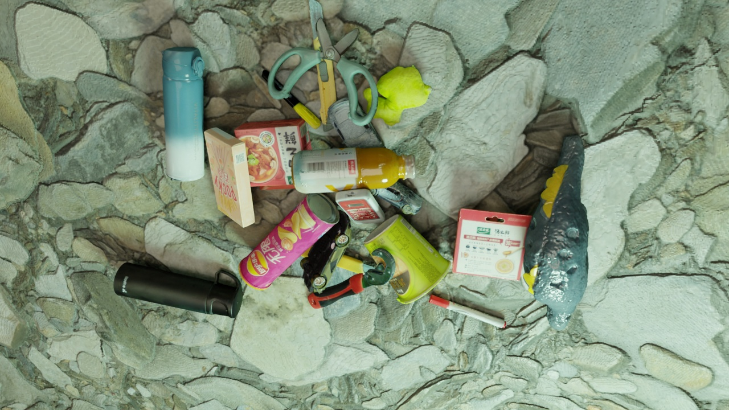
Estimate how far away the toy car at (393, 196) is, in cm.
86.0
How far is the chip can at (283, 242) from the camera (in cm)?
91.6
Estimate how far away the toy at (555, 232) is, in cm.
81.7
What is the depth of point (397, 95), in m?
0.781
